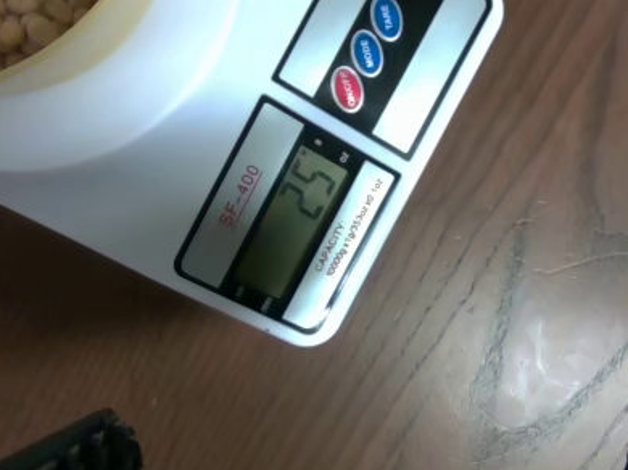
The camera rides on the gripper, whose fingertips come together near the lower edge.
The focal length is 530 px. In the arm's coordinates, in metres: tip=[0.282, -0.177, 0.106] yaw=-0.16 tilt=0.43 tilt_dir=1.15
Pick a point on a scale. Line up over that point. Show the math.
Scale: pixel (242, 205)
Where the gripper would land: (351, 334)
Offset right in the image ≈ -0.040 m
Offset up in the image ≈ 0.050 m
Image right, in the arm's axes = (cos(yaw), sin(yaw)) = (cos(-0.16), sin(-0.16)) = (0.987, -0.159)
Image up, in the arm's axes = (-sin(yaw), cos(yaw)) = (0.159, 0.987)
Move = offset right × image right + offset up × image up = -0.040 × (0.987, -0.159) + 0.050 × (0.159, 0.987) = (-0.032, 0.056) m
Target = tip + move = (0.282, -0.177) + (-0.032, 0.056) = (0.250, -0.121) m
Distance to move = √((-0.032)² + 0.056²) = 0.064 m
Lined up before the move (within 0.02 m)? 0.064 ≥ 0.02, so no
